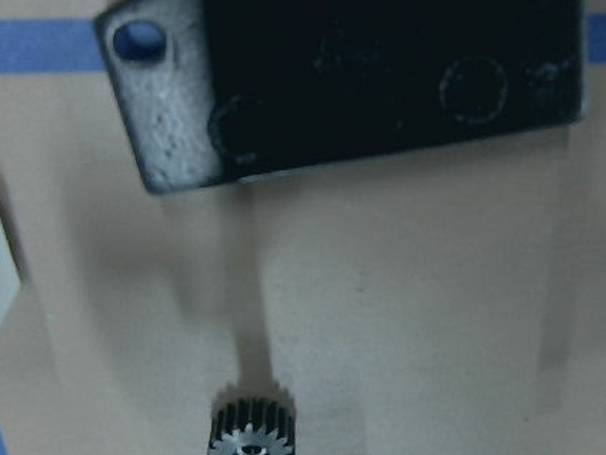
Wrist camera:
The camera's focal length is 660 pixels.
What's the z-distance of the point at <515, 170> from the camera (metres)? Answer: 0.145 metres.
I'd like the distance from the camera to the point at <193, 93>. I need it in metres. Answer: 0.127 metres.
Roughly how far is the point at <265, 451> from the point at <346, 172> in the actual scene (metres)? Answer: 0.072 metres.
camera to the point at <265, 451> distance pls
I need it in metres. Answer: 0.163 metres.
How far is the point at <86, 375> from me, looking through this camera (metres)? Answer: 0.163 metres.
